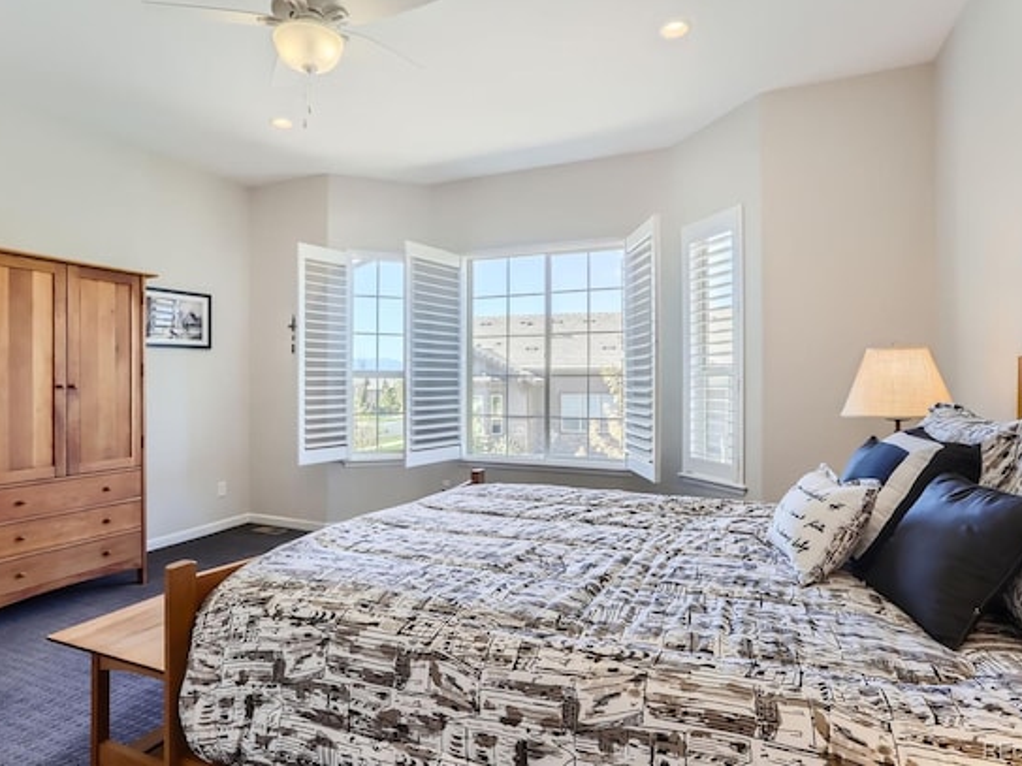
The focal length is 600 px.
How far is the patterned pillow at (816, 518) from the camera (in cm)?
162.8
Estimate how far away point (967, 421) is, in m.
1.933
